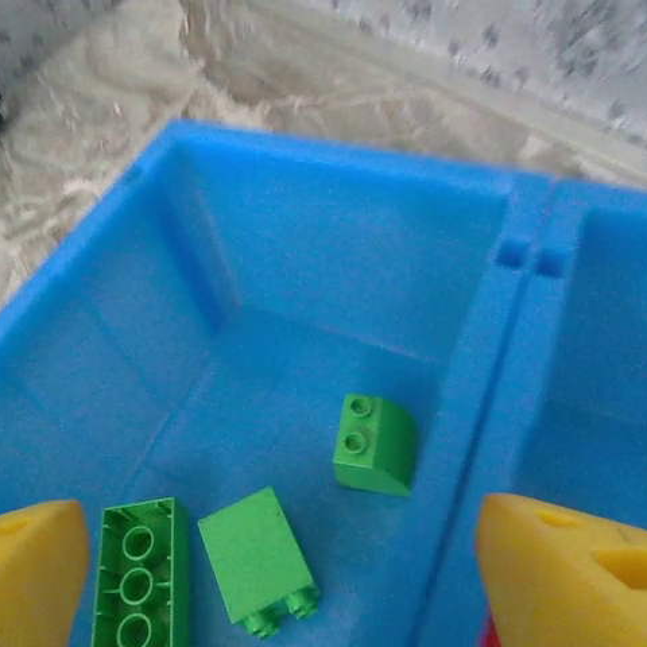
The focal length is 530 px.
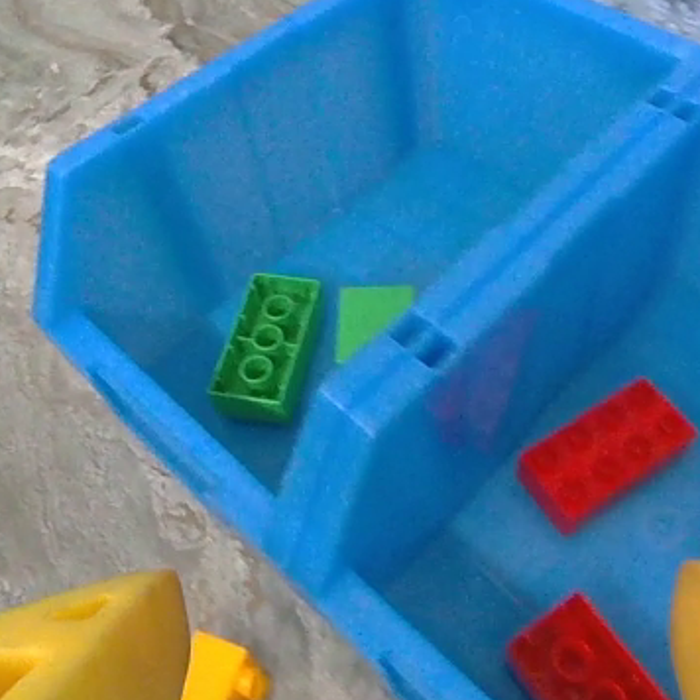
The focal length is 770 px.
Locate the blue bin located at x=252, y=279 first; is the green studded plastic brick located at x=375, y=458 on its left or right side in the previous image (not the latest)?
right
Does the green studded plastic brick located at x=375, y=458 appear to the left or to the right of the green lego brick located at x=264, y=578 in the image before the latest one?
right
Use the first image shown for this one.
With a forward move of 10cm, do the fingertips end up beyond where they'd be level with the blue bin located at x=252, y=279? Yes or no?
no
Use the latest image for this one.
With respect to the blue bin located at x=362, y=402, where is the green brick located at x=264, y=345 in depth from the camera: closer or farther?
farther
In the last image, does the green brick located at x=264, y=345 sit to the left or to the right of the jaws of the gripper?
left
